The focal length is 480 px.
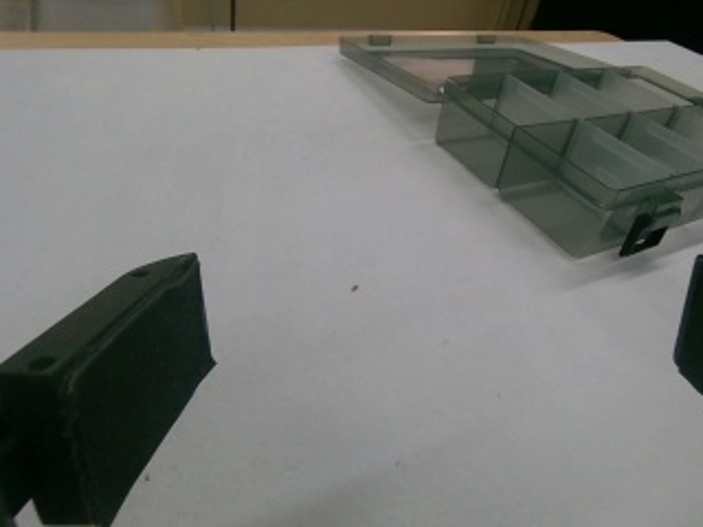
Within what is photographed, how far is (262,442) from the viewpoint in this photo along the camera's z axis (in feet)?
0.487

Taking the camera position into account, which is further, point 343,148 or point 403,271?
point 343,148

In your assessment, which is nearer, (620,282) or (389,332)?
(389,332)

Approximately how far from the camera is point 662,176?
0.219 m

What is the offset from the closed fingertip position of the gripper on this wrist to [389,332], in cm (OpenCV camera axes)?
(-0.4, 2.5, 7.4)

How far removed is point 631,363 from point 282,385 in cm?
13.8

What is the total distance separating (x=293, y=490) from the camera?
0.454 feet

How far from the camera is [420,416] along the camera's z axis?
6.26 inches

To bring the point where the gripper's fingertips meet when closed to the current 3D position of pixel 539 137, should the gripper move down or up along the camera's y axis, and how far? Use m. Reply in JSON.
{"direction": "up", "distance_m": 0.070}

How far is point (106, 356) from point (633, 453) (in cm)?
16.5

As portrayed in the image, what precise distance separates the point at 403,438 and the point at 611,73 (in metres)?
0.315

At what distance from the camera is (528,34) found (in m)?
0.606

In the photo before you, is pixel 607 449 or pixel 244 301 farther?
pixel 244 301

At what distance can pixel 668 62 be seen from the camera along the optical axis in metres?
0.521

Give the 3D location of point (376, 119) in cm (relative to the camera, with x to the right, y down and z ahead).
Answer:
(1.7, -9.6, 31.8)

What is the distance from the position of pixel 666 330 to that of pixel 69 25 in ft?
8.681

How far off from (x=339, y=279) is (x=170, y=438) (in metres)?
0.088

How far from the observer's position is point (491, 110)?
0.818 ft

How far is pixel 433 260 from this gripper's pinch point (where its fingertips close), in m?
0.110

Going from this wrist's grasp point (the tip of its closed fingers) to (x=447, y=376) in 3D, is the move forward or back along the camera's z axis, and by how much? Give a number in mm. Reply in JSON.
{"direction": "forward", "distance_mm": 61}

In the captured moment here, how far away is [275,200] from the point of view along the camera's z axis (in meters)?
0.241

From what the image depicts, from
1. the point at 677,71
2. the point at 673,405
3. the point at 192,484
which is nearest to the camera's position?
the point at 192,484

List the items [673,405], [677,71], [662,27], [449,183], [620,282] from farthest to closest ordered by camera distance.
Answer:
[662,27] → [677,71] → [449,183] → [620,282] → [673,405]

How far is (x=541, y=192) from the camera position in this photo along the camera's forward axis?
23.1cm

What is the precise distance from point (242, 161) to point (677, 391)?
232mm

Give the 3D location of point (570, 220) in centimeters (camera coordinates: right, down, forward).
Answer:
(10.5, -2.1, 22.0)

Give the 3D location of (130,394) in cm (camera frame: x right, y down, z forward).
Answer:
(-3.1, 1.8, 6.9)
